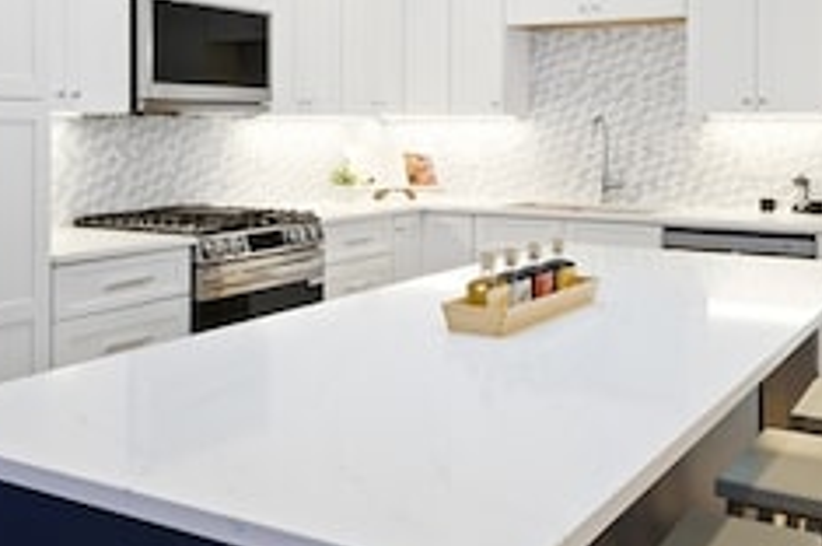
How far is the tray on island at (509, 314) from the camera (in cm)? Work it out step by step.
Opposite edges: (443, 320), (593, 297)
Physical span: about 30.3 cm
Span in the image = sqrt((593 - 443)^2 + (320 - 297)^2) = 152 px
Focal length: about 1070 px
Depth = focal length * physical span / span in the image = 1070 * 30.3 / 152 = 213.3 cm
